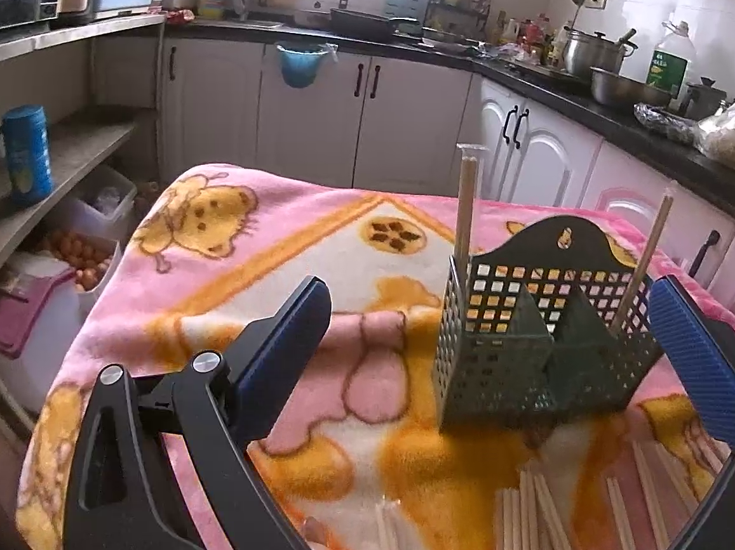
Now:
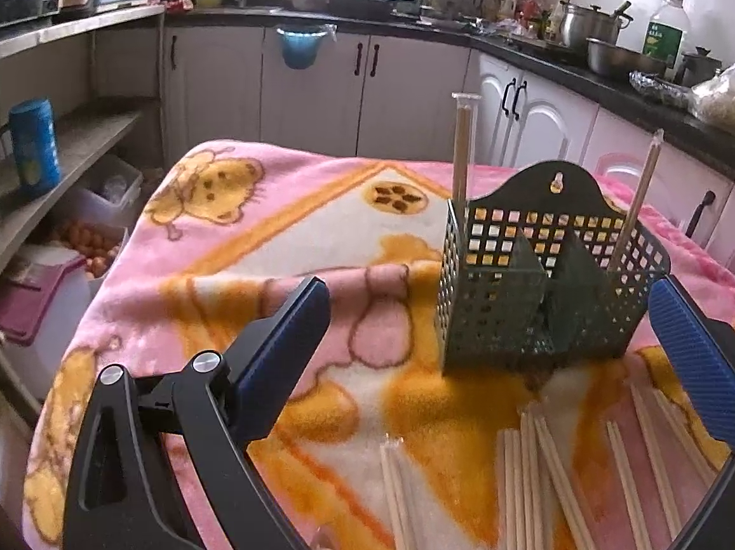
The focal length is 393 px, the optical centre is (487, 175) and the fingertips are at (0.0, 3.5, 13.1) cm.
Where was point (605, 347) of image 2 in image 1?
[607, 403]
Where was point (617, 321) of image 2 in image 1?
[620, 377]
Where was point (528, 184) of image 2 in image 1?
[535, 240]
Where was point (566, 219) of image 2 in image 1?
[572, 274]
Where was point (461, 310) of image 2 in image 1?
[462, 372]
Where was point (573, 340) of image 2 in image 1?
[575, 398]
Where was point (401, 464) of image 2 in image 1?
[397, 524]
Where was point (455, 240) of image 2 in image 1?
[456, 299]
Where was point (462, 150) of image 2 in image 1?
[466, 205]
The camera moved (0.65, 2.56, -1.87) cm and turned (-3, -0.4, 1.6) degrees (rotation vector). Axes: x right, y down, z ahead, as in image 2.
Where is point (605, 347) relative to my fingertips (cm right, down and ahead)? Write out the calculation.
In image 1: (607, 403)
Lens distortion: too large to triangulate
Estimated depth: about 31.8 cm
Right of the camera: about 10.6 cm
Down from the camera: about 15.6 cm
From the fingertips = (right, down, depth) - fingertips = (10.6, 15.6, 31.8) - (0.0, 3.5, 13.1) = (10.6, 12.1, 18.7) cm
Is that point where the fingertips would close? no
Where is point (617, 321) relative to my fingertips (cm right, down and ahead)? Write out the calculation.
In image 1: (620, 377)
Lens distortion: too large to triangulate
Estimated depth: about 30.6 cm
Right of the camera: about 11.1 cm
Down from the camera: about 12.5 cm
From the fingertips = (right, down, depth) - fingertips = (11.1, 12.5, 30.6) - (0.0, 3.5, 13.1) = (11.1, 9.0, 17.5) cm
Is that point where the fingertips would close? no
